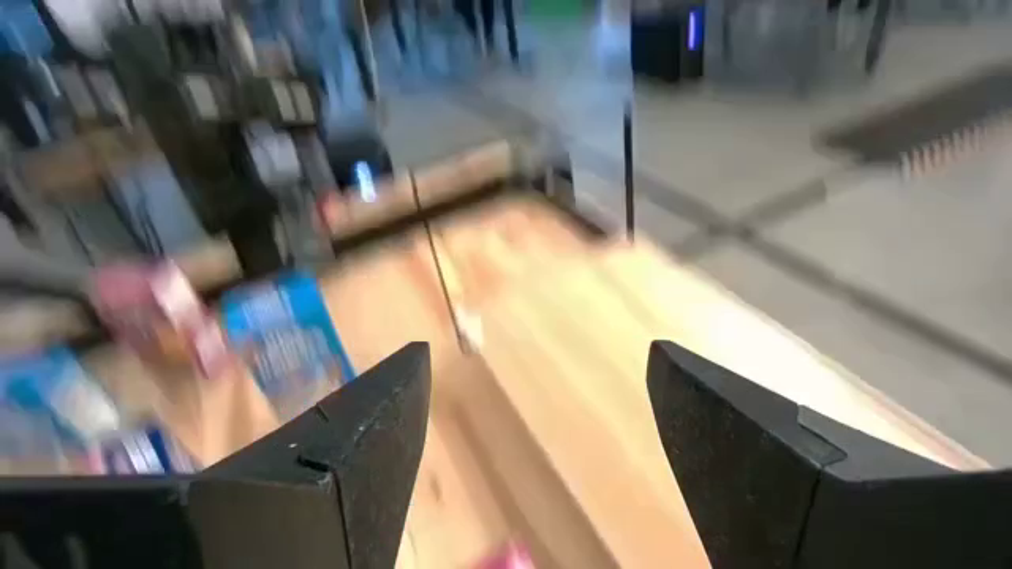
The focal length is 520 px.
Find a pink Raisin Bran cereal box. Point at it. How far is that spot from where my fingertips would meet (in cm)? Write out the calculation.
Where the fingertips would meet: pixel (552, 370), depth ~ 10.9 cm
Pink Raisin Bran cereal box: pixel (146, 299), depth ~ 46.5 cm
Ahead = object depth - fingertip depth = 46.5 - 10.9 = 35.6 cm
Right of the fingertips ~ -33.6 cm
Down from the fingertips ~ -0.3 cm
Straight-line distance = sqrt(ahead**2 + right**2 + down**2) = sqrt(35.6**2 + (-33.6)**2 + (-0.3)**2) = 49.0 cm
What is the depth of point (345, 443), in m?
0.063
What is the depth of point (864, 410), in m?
0.322
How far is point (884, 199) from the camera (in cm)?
201.7
